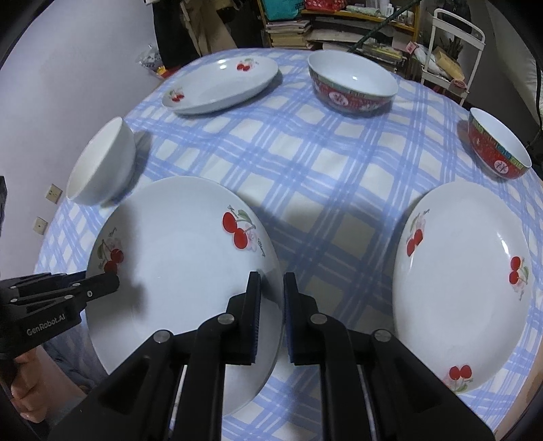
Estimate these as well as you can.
From the camera, how far is the spot at 410,338?
A: 0.198 m
B: 0.122 m

B

distance from the spot at 203,170 to the spot at 421,265?
A: 0.748 m
B: 0.231 m
C: 0.416 m

B

Camera distance of the spot at 415,201?
A: 0.351 m
B: 0.160 m

B

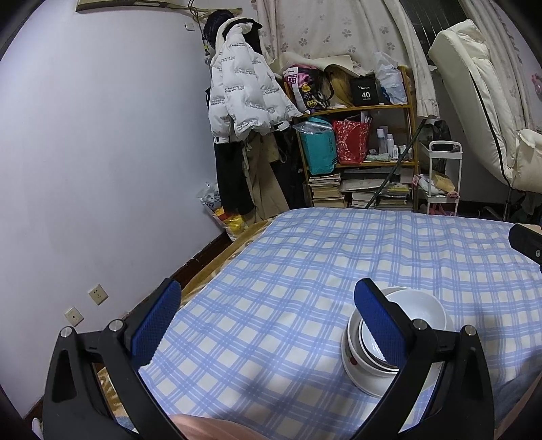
From the camera, how far is the spot at 264,85?
A: 0.236 m
B: 0.119 m
C: 0.466 m
D: 0.921 m

D

distance from the spot at 316,177 to the spot at 405,143?
A: 0.399 m
B: 0.246 m
C: 0.647 m
D: 1.050 m

C

Camera distance of the spot at 358,228?
A: 0.539 m
B: 0.175 m
C: 0.307 m
D: 0.945 m

A

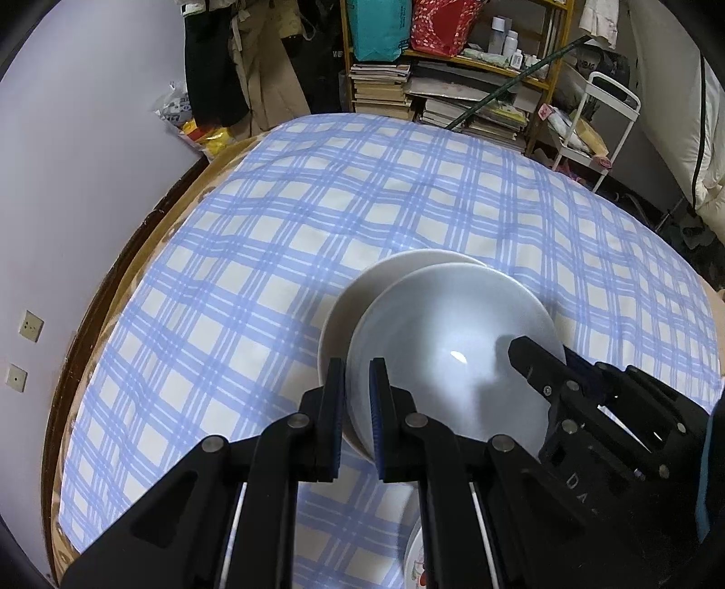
From the camera, how far is the spot at 379,527?
A: 0.213 m
B: 0.100 m
C: 0.146 m
D: 0.310 m

C

distance from the spot at 471,346 to the spot at 229,364?
A: 0.288 m
B: 0.180 m

B

Camera distance of the spot at 229,364?
A: 0.203 m
B: 0.119 m

A

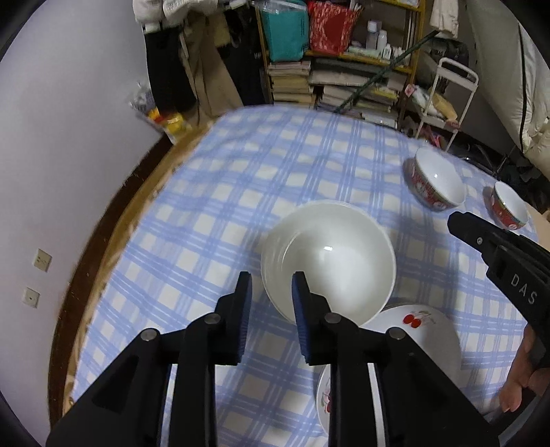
From the camera, how far is the spot at 245,66?
A: 0.834 m
B: 0.129 m
C: 0.240 m
D: 0.448 m

A

distance from the spot at 279,144 to the spot at 310,265?
A: 0.232 m
B: 0.435 m

A

Camera distance of the spot at 164,79?
A: 0.668 m
B: 1.361 m
C: 0.954 m

A

